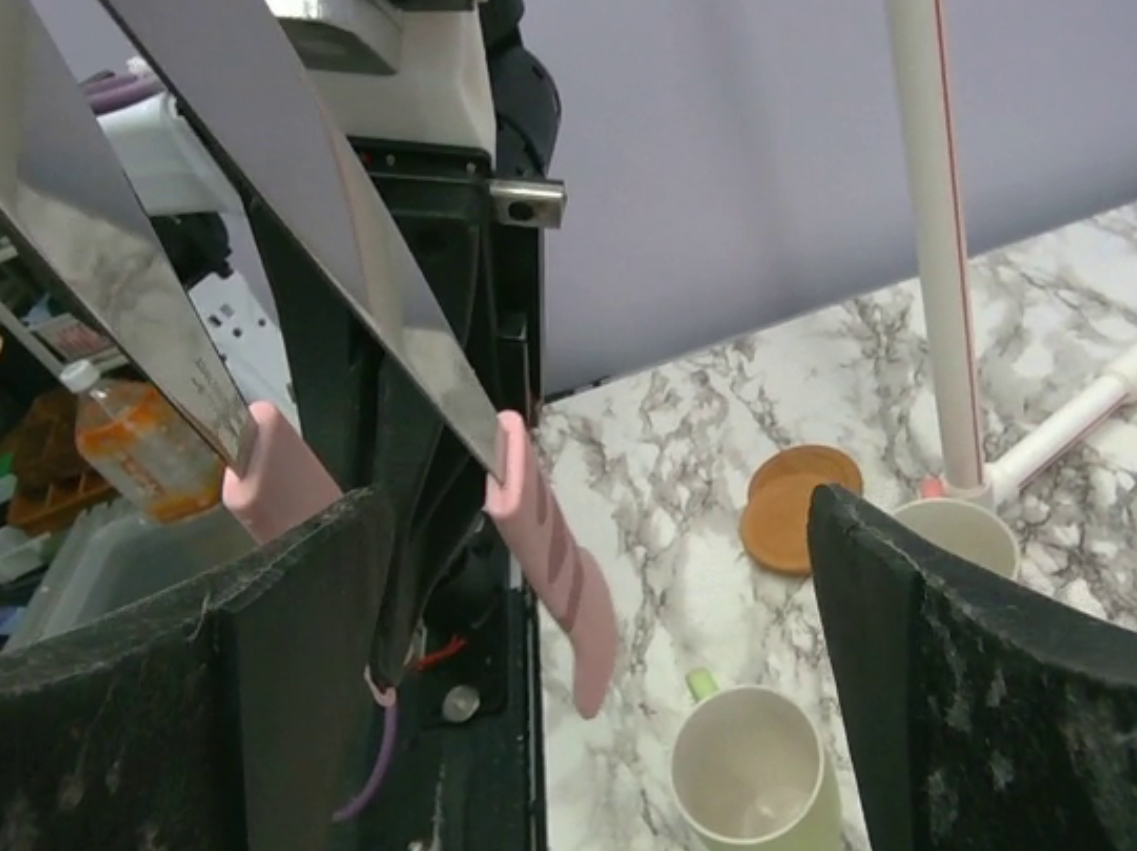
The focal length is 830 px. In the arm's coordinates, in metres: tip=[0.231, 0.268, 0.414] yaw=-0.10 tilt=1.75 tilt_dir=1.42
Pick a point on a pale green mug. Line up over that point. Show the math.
Pale green mug: at (751, 763)
Going straight down, the gripper lands: below the image
Offset right in the image ≈ -0.034 m
Offset up in the image ≈ 0.130 m
Image right, in the arm's axes = (cos(yaw), sin(yaw)) = (cos(-0.10), sin(-0.10)) = (0.995, -0.100)
Image up, in the arm's axes = (-sin(yaw), cos(yaw)) = (0.100, 0.995)
Move = offset right · image right + offset up · image up = -0.034 · (0.995, -0.100) + 0.130 · (0.100, 0.995) = (-0.021, 0.133) m
New position = tip + move = (0.231, 0.268) + (-0.021, 0.133) = (0.210, 0.401) m
Distance to move = √((-0.021)² + 0.133²) = 0.135 m
Lined up already (within 0.02 m)? 0.135 ≥ 0.02, so no
